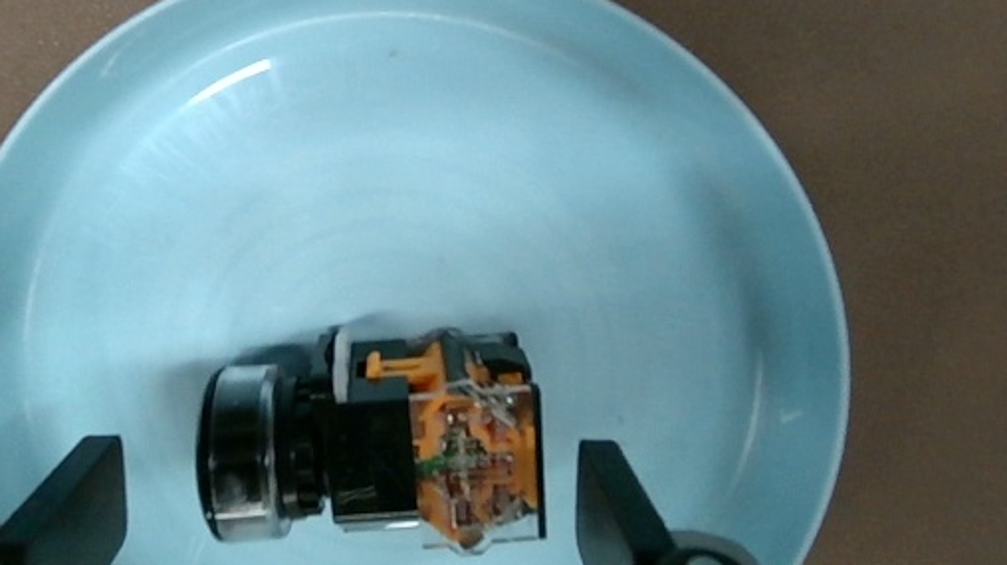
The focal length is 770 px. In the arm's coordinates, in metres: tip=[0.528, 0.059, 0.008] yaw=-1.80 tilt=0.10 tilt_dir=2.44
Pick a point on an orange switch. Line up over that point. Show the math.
Orange switch: pixel (383, 445)
Spot straight below the gripper: (350, 481)
Offset right in the image ≈ 0.009 m
Offset up in the image ≈ 0.018 m
Image right, in the arm's axes = (cos(yaw), sin(yaw)) = (cos(-1.80), sin(-1.80)) = (-0.227, -0.974)
Image up, in the arm's axes = (-sin(yaw), cos(yaw)) = (0.974, -0.227)
Move = offset right × image right + offset up × image up = 0.009 × (-0.227, -0.974) + 0.018 × (0.974, -0.227) = (0.015, -0.013) m
New position = tip + move = (0.528, 0.059) + (0.015, -0.013) = (0.543, 0.046) m
Distance to move = √(0.015² + (-0.013)²) = 0.01985 m
Lined up before moving (within 0.02 m)? 0.01985 < 0.02, so yes
